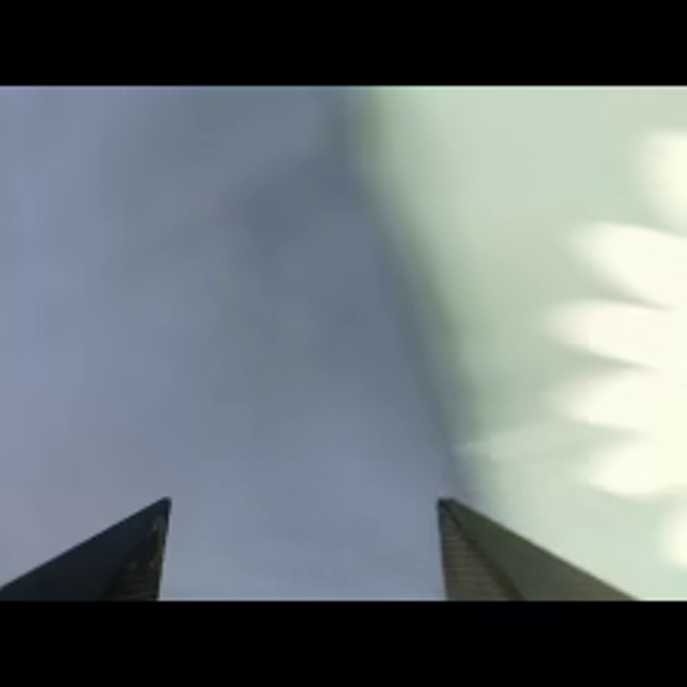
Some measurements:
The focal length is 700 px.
closer to camera: the spot at [571, 412] or the spot at [311, 323]?
spot at [571, 412]
How far off is the spot at [289, 314] from whoever took this picture? [inches] Roughly is fine.
9
Camera-to-spot at [611, 299] range? [inches] Roughly is fine.
7
In this picture, how far from the camera is the spot at [473, 470]? [inches] Roughly is fine.
8
Estimate the real-world distance between the spot at [611, 299] and the spot at [311, 323]. [inches] Roughly is fine.
4
How far is the spot at [507, 378] away from the spot at [541, 157]? [inches] Roughly is fine.
2
What is the distance between the camera and the spot at [507, 378]? [inches] Roughly is fine.
7
Give me the range from the camera to the spot at [541, 157]. [inches] Roughly is fine.
7
